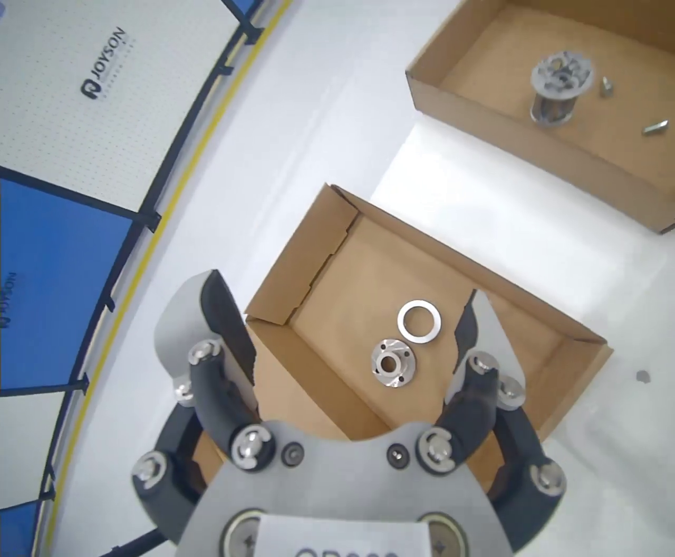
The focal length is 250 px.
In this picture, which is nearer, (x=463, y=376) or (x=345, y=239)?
(x=463, y=376)

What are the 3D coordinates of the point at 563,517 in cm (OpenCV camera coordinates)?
(21.9, 22.4, 20.6)

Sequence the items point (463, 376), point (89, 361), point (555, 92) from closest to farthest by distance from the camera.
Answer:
point (463, 376), point (555, 92), point (89, 361)

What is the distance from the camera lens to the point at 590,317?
22.7 cm

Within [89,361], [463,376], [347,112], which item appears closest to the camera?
[463,376]

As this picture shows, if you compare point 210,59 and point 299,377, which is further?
point 210,59

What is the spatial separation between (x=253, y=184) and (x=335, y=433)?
3.394ft

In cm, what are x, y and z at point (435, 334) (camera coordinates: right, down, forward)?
(11.3, 5.9, 27.3)

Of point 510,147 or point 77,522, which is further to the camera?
point 77,522

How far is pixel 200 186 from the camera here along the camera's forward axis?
1212 millimetres

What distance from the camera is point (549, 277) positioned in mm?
246

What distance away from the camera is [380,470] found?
5.7cm

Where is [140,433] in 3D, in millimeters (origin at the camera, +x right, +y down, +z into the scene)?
(-845, 673, 1056)

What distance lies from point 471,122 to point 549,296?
0.208m

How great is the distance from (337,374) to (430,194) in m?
0.252

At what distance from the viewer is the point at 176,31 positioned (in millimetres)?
914

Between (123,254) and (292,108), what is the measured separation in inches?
39.87

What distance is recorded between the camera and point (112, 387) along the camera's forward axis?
1222mm

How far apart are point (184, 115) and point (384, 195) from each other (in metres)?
1.197

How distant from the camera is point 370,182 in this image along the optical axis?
2.630ft

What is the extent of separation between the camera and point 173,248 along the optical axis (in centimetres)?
126.0

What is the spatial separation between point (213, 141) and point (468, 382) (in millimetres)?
1479

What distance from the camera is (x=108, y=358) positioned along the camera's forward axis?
1.270m
